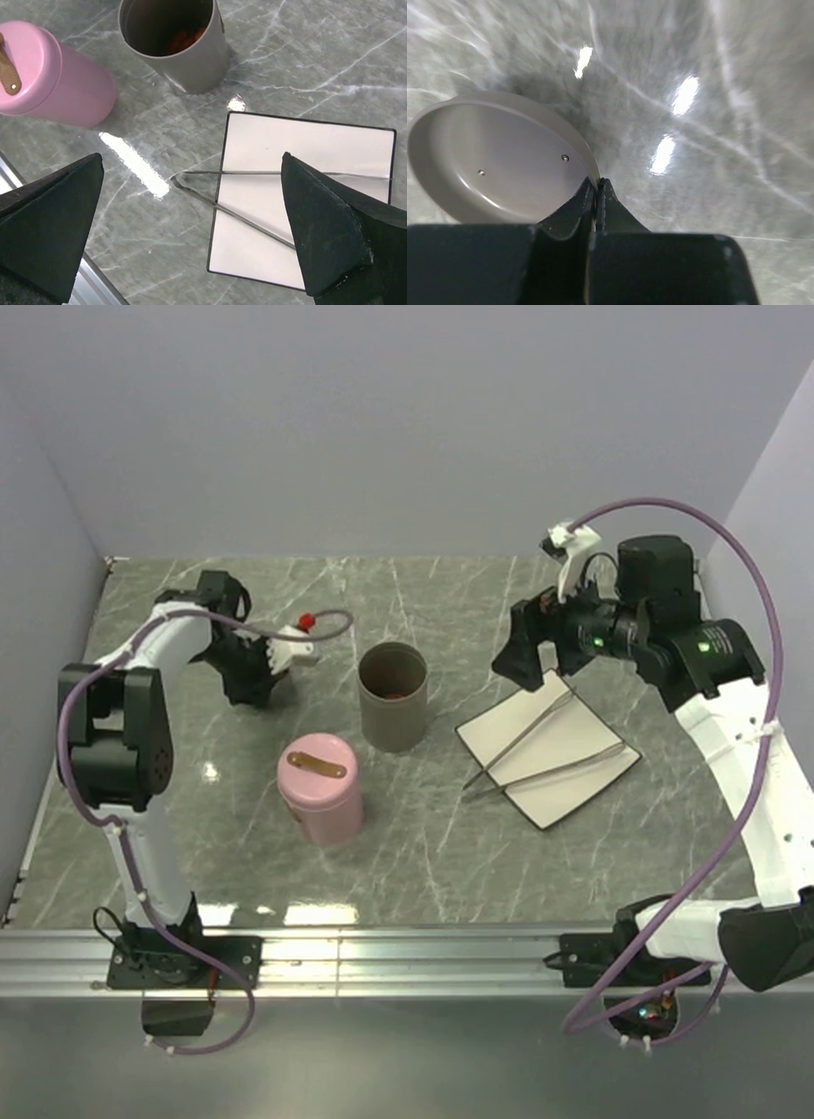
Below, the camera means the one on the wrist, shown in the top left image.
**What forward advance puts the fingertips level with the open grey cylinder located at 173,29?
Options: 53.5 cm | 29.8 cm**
29.8 cm

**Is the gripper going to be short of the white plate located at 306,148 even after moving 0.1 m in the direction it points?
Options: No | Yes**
Yes

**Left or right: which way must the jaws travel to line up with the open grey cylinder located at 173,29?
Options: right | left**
left

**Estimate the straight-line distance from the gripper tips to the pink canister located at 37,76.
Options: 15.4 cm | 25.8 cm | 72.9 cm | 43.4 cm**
25.8 cm

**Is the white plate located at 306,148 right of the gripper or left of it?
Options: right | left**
right

